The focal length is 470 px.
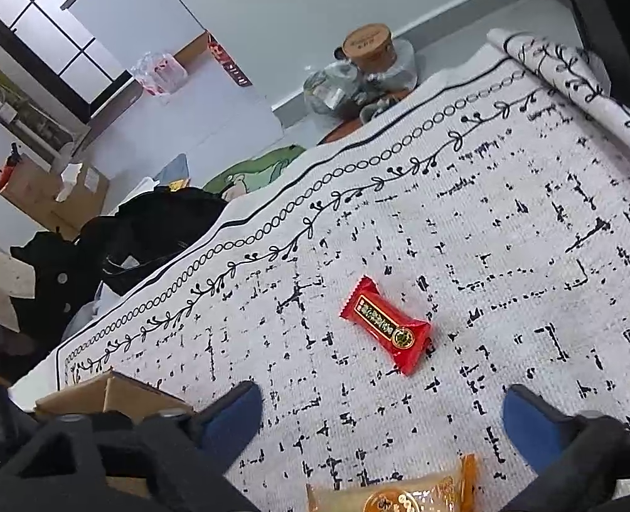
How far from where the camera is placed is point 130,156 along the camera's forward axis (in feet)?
7.04

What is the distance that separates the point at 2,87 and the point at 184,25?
1455 millimetres

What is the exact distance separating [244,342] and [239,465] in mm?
101

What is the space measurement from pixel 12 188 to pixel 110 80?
151.3cm

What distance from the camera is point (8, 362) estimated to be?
4.639 ft

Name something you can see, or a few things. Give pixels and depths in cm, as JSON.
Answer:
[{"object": "orange packet", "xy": [399, 497], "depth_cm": 22.0}, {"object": "single red candy", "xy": [387, 330], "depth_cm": 28.6}, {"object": "box", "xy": [115, 396], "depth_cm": 29.2}]

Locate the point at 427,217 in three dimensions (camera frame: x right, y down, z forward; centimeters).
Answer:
(7.9, -2.8, 32.5)

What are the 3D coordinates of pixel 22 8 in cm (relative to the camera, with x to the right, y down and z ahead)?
(-199.2, -161.9, 231.2)

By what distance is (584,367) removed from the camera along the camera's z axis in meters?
0.21

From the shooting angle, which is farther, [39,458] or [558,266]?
[558,266]

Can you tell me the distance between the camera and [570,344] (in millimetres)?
218

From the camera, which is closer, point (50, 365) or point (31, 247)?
point (50, 365)

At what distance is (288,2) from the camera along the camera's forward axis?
3.816 ft

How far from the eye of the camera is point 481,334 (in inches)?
9.70

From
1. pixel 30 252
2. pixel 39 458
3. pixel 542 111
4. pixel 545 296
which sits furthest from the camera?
pixel 30 252

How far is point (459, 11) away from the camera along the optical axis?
1207mm

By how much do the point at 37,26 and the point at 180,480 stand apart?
3.40m

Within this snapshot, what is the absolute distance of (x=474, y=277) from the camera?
0.27m
